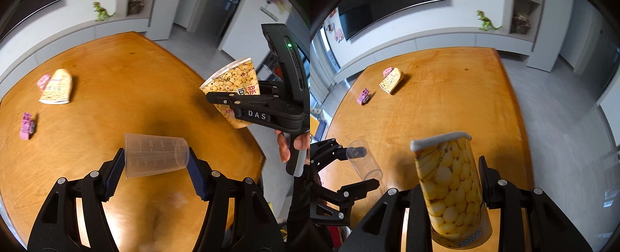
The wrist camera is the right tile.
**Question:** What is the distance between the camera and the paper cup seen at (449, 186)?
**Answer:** roughly 5.5 cm

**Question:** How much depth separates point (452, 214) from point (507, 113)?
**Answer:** roughly 20.4 cm

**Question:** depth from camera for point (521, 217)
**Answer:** roughly 4.4 cm

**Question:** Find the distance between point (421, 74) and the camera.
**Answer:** roughly 34.3 cm

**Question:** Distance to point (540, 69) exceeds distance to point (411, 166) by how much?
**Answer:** roughly 92.8 cm

